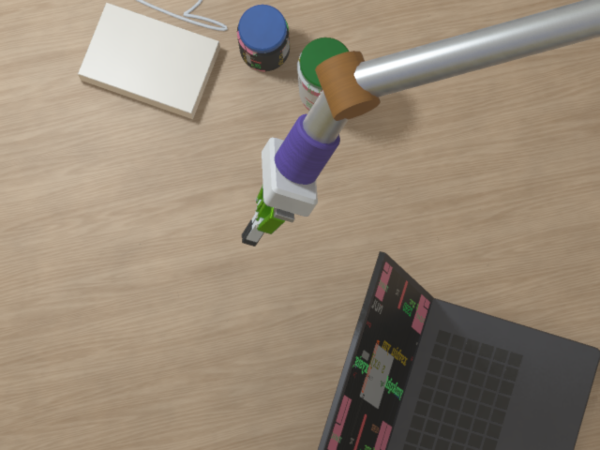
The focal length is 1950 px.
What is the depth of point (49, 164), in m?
2.551
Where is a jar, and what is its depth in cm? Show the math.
Pixel: (263, 37)
Edge pixels: (237, 37), (289, 37)
Size in pixels = 289 − 237 = 52 px
True size ≈ 6.7 cm
Distance = focal length × true size / size in pixels = 1950 × 6.7 / 52 = 251.2 cm
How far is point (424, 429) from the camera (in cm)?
245.9
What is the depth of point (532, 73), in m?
2.565
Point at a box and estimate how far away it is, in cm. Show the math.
Pixel: (149, 60)
Edge pixels: (91, 40), (207, 80)
Size in pixels = √((207 − 91)² + (80 − 40)²) = 123 px
True size ≈ 16.2 cm
Distance = focal length × true size / size in pixels = 1950 × 16.2 / 123 = 256.8 cm
